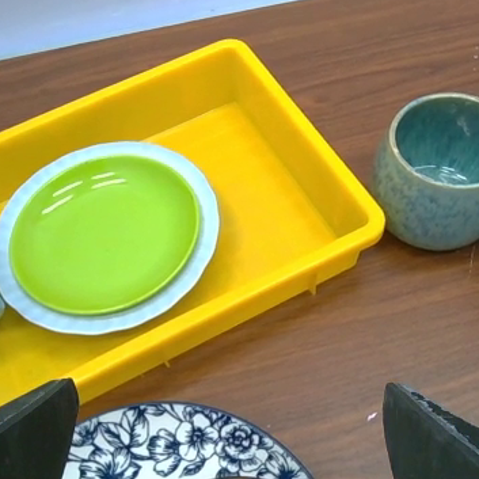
### Assuming grippers parked at each side edge of the image and the closer one picks things up, will the right gripper pick up the grey-green mug?
yes

### If the grey-green mug is the target, is a rightward correction in the camera view the wrong move?
no

